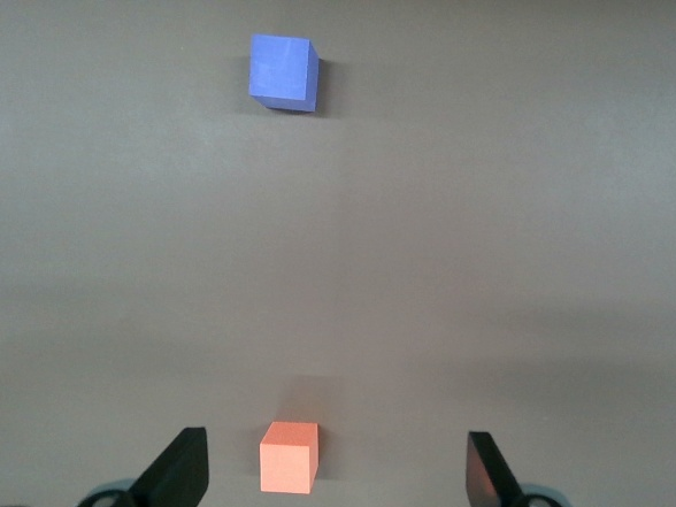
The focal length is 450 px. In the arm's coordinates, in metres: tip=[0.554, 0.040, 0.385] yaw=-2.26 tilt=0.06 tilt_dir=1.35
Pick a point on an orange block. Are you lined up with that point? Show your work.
Orange block: at (290, 445)
Going straight down, the gripper lands at: (375, 281)
Offset right in the picture ~ -0.102 m
Offset up in the picture ~ -0.191 m
Picture right, in the arm's axes = (cos(yaw), sin(yaw)) = (cos(-2.26), sin(-2.26)) = (-0.636, -0.772)
Picture up, in the arm's axes = (-sin(yaw), cos(yaw)) = (0.772, -0.636)
Move = offset right * picture right + offset up * picture up = -0.102 * (-0.636, -0.772) + (-0.191) * (0.772, -0.636) = (-0.083, 0.200) m
Goal = tip + move = (0.554, 0.040) + (-0.083, 0.200) = (0.471, 0.240) m
Length of the move = sqrt((-0.083)**2 + 0.200**2) = 0.217 m
Lined up (within 0.02 m)? 0.217 >= 0.02, so no
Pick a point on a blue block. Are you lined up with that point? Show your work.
Blue block: at (284, 62)
Going straight down, the gripper lands at: (375, 281)
Offset right in the picture ~ -0.087 m
Offset up in the picture ~ 0.235 m
Picture right, in the arm's axes = (cos(yaw), sin(yaw)) = (cos(-2.26), sin(-2.26)) = (-0.636, -0.772)
Picture up, in the arm's axes = (-sin(yaw), cos(yaw)) = (0.772, -0.636)
Move = offset right * picture right + offset up * picture up = -0.087 * (-0.636, -0.772) + 0.235 * (0.772, -0.636) = (0.237, -0.082) m
Goal = tip + move = (0.554, 0.040) + (0.237, -0.082) = (0.791, -0.042) m
Length of the move = sqrt(0.237**2 + (-0.082)**2) = 0.251 m
Lined up (within 0.02 m)? 0.251 >= 0.02, so no
